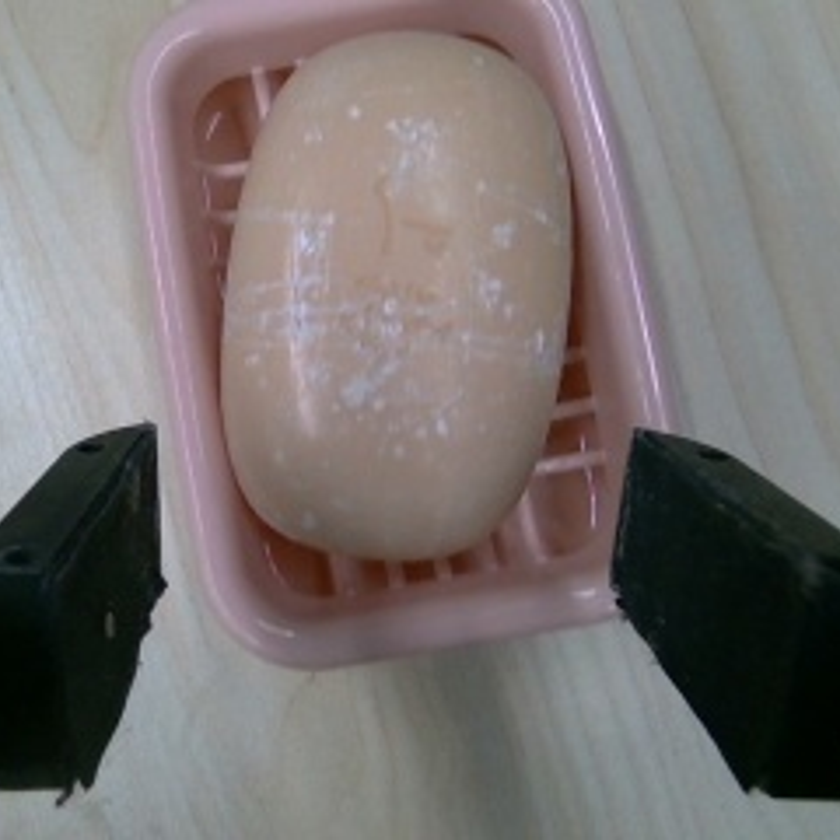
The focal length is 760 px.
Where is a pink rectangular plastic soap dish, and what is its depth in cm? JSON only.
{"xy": [323, 610], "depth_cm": 13.1}
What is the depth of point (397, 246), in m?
0.12
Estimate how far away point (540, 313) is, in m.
0.12
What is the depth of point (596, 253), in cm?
13.5
